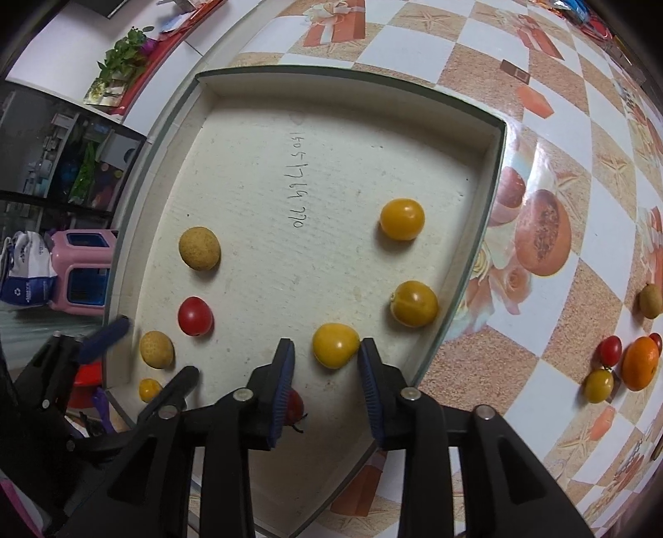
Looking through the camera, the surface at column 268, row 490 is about 14.7 cm away.
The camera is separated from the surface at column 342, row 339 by 11.7 cm.
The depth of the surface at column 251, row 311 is 14.4 cm.
